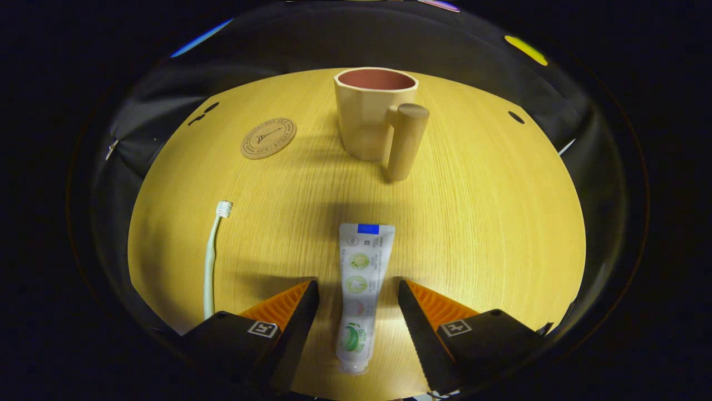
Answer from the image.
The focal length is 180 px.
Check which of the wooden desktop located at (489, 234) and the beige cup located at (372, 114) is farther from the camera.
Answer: The wooden desktop, I'd say.
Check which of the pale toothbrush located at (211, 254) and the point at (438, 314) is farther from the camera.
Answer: The pale toothbrush located at (211, 254), I'd say.
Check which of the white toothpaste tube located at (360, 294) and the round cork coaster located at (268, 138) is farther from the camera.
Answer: The round cork coaster, I'd say.
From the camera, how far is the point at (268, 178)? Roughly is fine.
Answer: The point at (268, 178) sits about 19 centimetres away.
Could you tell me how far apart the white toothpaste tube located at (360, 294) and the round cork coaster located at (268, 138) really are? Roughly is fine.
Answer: Estimated: 24 centimetres.
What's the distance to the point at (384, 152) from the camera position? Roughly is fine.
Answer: Approximately 17 centimetres.
